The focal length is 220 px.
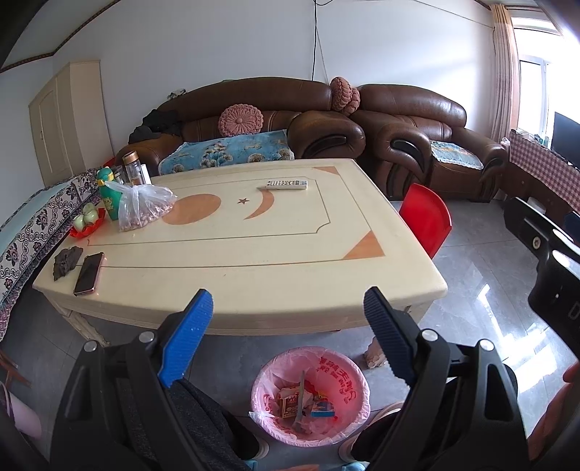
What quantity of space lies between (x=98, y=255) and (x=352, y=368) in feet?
2.481

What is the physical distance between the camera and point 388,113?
170.1 cm

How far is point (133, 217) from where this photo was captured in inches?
23.23

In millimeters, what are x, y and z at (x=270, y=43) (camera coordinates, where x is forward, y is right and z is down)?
(1543, -189, -1806)

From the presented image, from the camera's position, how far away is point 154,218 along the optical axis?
63.7 cm

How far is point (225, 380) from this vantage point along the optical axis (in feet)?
2.134

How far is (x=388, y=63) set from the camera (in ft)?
5.301

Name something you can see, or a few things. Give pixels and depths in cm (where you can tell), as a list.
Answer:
- dark smartphone [88,273]
- white remote control [286,184]: 74.1 cm
- pink plastic bag [311,395]: 54.5 cm
- cream rectangular table [253,253]: 49.6 cm
- green bottle [108,191]: 59.0 cm

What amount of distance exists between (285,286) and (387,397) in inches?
23.22

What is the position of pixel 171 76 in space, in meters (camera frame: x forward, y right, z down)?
(1.641, -1.236, -1.624)

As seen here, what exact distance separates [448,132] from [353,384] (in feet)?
7.769

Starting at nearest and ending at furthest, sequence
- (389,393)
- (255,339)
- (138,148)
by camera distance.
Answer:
(389,393) < (255,339) < (138,148)

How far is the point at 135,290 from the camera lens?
40.3 cm

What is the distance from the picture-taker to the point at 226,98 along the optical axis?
163.4cm

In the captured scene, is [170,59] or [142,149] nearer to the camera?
[142,149]

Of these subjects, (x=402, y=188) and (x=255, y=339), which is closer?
(x=255, y=339)

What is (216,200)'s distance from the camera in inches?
28.16

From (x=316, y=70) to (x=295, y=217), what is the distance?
1.902m
